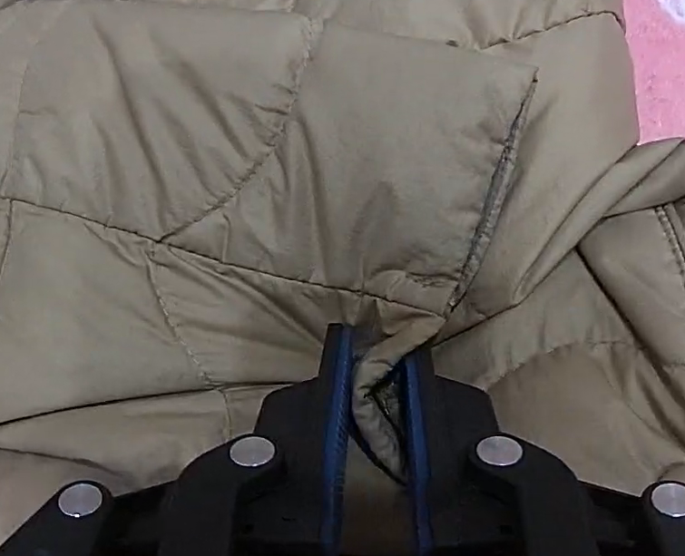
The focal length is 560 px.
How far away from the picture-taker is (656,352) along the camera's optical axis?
9.7 cm

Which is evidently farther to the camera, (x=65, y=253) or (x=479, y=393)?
(x=65, y=253)

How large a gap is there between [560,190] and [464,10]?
0.060 metres

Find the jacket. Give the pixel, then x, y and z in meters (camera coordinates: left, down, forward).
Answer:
(164,160), at (0.042, -0.027, 0.125)

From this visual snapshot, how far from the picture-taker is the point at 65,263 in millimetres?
126

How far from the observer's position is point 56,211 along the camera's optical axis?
5.08 inches

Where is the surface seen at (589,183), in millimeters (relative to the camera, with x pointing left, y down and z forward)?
(-51, -19, 108)

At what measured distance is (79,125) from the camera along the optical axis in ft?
0.425

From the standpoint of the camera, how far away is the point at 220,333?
0.397ft

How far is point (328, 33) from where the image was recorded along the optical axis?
12.1 cm

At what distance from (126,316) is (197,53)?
0.211 ft

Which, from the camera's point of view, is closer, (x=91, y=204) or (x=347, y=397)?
(x=347, y=397)

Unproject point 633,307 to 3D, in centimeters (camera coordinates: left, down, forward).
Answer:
(-5.8, 0.7, 10.2)

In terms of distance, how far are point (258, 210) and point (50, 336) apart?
0.197 feet

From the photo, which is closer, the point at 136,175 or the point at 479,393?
the point at 479,393

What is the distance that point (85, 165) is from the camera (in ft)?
0.420

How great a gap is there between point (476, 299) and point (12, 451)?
117 millimetres

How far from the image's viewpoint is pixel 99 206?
0.127 metres
